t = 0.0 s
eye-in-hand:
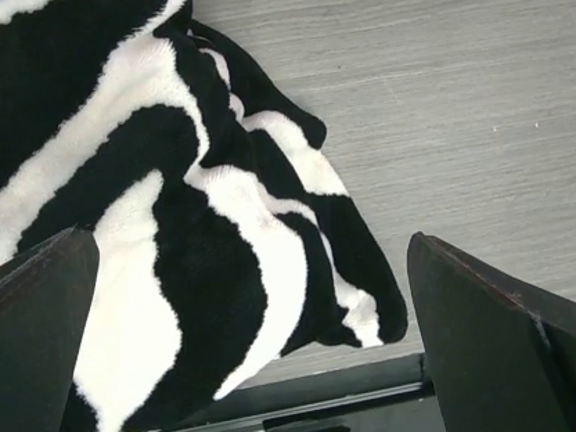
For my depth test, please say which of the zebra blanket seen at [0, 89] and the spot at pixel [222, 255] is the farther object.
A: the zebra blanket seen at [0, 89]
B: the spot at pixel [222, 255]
B: the spot at pixel [222, 255]
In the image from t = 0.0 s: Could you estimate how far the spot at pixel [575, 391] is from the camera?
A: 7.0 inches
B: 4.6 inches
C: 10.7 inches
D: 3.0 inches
D: 3.0 inches
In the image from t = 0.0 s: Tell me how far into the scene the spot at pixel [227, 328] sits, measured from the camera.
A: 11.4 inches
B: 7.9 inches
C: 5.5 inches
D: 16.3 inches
A: 11.4 inches
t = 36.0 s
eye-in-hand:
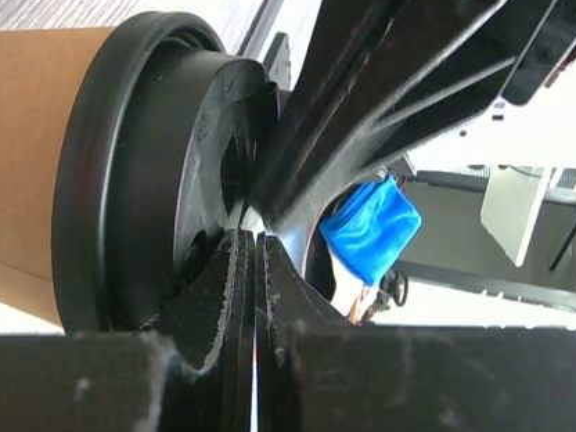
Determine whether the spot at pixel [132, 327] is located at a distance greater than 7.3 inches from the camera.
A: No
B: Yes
A: No
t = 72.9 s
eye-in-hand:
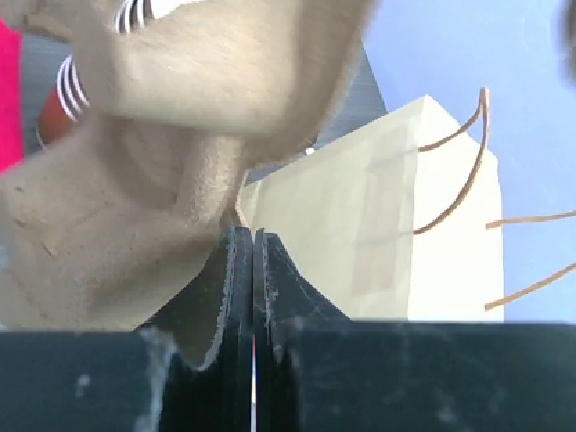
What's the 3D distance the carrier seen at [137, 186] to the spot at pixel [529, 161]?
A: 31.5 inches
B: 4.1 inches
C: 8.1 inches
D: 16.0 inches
A: 31.5 inches
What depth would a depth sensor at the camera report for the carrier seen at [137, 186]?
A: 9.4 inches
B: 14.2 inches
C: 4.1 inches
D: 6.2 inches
D: 6.2 inches
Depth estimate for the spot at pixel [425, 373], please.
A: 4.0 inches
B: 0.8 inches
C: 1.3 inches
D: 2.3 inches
C: 1.3 inches
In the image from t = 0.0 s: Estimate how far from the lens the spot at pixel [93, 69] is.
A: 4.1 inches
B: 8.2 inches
B: 8.2 inches
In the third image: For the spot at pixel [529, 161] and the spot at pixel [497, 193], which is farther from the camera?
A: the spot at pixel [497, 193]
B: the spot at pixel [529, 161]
B: the spot at pixel [529, 161]
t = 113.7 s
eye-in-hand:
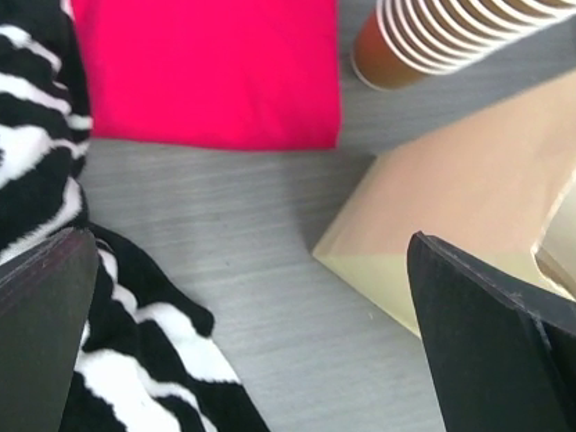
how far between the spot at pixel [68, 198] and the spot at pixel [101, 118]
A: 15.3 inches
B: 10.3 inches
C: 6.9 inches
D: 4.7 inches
D: 4.7 inches
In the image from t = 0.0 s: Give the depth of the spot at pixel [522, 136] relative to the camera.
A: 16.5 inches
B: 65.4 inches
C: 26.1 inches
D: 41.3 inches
A: 16.5 inches
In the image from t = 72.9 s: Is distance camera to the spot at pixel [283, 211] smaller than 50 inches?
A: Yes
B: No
A: Yes
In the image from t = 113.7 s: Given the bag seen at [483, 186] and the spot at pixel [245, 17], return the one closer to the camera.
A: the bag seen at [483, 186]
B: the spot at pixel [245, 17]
A: the bag seen at [483, 186]
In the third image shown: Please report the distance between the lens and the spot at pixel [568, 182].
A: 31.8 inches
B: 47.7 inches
A: 31.8 inches
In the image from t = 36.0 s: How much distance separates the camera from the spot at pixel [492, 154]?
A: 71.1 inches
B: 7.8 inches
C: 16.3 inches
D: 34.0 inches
C: 16.3 inches
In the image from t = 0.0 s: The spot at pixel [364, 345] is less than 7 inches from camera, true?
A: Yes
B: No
B: No
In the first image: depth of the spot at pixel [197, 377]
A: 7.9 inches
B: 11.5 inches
B: 11.5 inches
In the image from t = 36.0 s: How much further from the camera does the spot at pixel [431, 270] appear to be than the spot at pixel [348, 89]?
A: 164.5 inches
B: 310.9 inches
A: 164.5 inches
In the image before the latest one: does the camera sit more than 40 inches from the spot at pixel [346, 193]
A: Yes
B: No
B: No
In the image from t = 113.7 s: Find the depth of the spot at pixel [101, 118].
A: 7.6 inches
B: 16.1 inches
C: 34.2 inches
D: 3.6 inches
B: 16.1 inches
